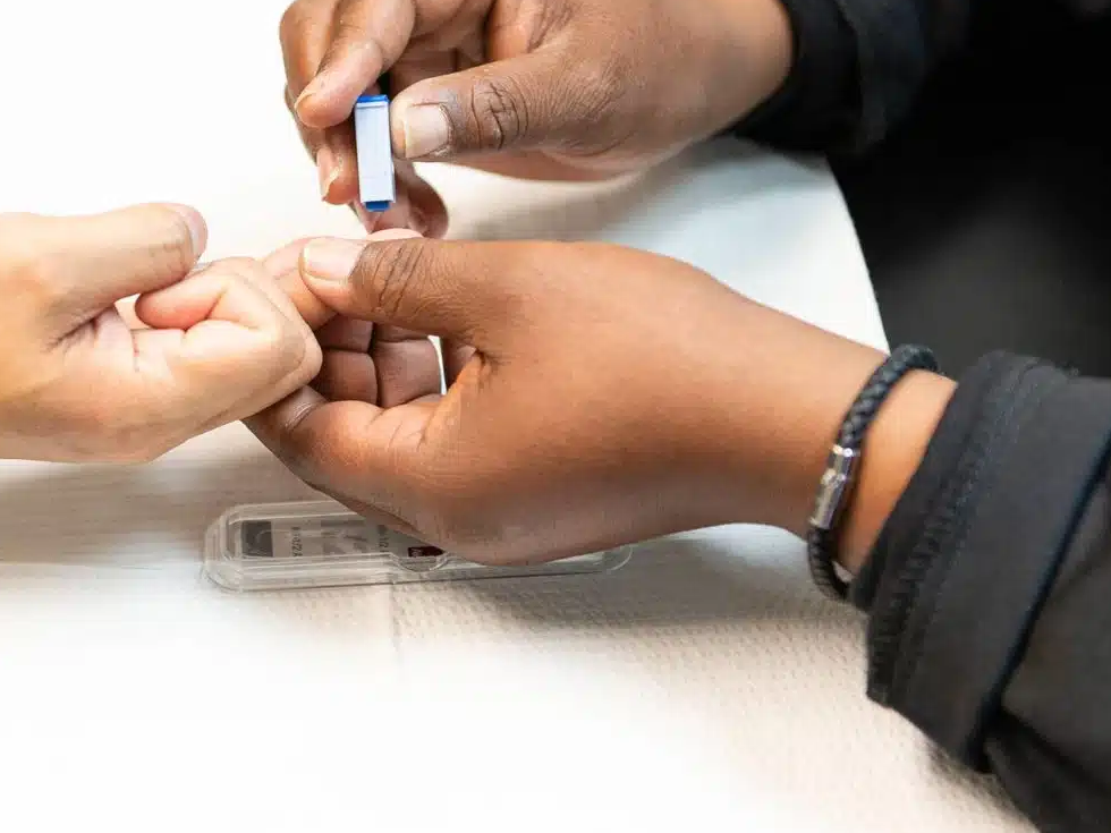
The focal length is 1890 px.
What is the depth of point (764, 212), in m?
0.579
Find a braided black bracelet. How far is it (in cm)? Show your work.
Pixel: (848, 465)
Endpoints: (815, 583), (897, 348)
Size in pixels = √((897 − 815)² + (583 − 348)²) = 249 px
Real size ≈ 5.9 cm
Distance from the camera = focal length × real size / size in pixels = 1890 × 5.9 / 249 = 44.8 cm
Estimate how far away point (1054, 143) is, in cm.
59.0
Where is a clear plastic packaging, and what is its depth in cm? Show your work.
Pixel: (346, 552)
Endpoints: (203, 545), (619, 567)
Size in pixels = √((619 − 203)² + (567 − 545)²) = 417 px
Real size ≈ 11.1 cm
Distance from the camera = focal length × real size / size in pixels = 1890 × 11.1 / 417 = 50.3 cm
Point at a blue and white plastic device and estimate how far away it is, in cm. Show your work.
Pixel: (374, 152)
Endpoints: (371, 96), (378, 211)
Size in pixels = √((378 − 371)² + (211 − 96)²) = 115 px
Real size ≈ 3.1 cm
Distance from the camera = focal length × real size / size in pixels = 1890 × 3.1 / 115 = 50.9 cm
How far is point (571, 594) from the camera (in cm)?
50.0
